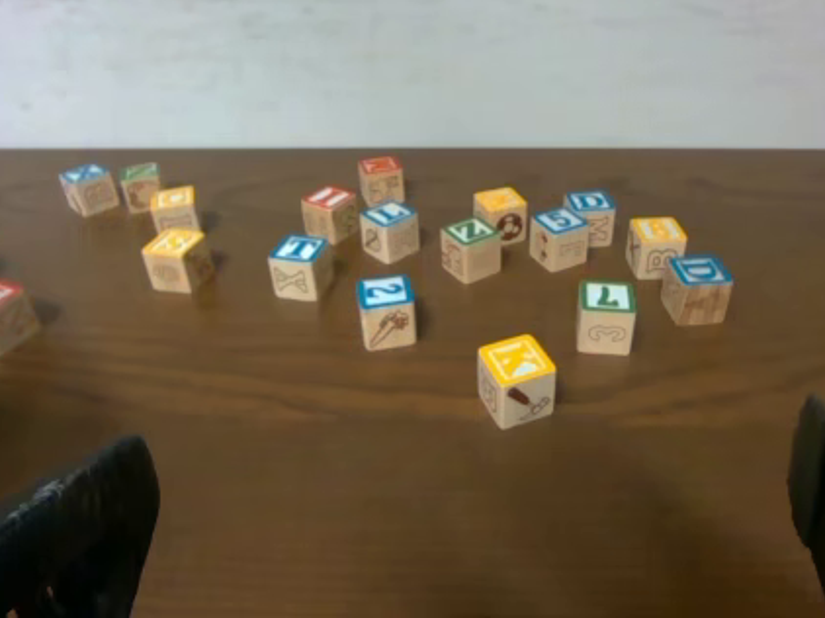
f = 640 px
<question>If the image's left-right axis were reversed, which side of the yellow-faced cube seen at (657, 237) would the wooden cube seen at (515, 362) be on: left or right?</question>
<answer>right</answer>
<question>If the wrist camera rolled 180 degrees about its lens axis, on which side of the wooden cube seen at (515, 362) would the yellow-faced cube seen at (657, 237) appear, right or left?</question>
<answer>left</answer>
